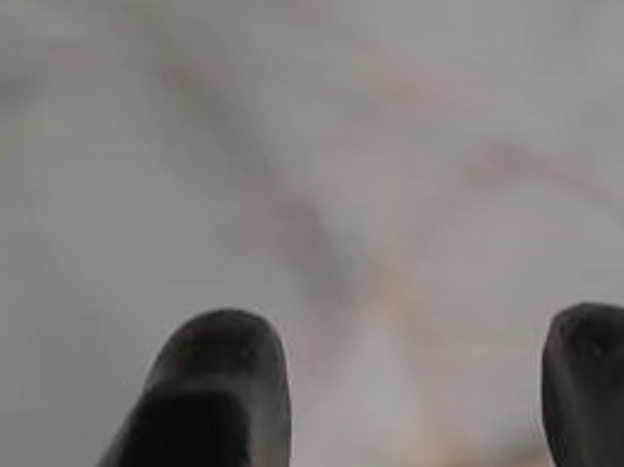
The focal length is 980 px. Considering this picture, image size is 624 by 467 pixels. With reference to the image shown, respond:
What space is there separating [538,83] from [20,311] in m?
0.452

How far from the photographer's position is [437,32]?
2.641 feet

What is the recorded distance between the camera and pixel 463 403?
67.0 centimetres

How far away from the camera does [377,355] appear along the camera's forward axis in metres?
0.692

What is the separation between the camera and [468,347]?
0.687 meters

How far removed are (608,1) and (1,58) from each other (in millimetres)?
506

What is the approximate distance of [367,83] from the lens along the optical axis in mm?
796

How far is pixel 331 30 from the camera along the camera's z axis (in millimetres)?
811

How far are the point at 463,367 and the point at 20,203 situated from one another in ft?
1.252

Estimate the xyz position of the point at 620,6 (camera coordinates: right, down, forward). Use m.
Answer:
(0.252, -0.185, 0.801)

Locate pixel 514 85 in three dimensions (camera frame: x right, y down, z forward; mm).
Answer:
(163, -118, 788)

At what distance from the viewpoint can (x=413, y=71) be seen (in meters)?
0.797

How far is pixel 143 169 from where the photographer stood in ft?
2.596

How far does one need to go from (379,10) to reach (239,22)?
11.6 centimetres

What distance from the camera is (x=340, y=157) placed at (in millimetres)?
776

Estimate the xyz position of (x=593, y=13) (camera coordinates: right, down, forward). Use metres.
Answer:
(0.230, -0.179, 0.801)
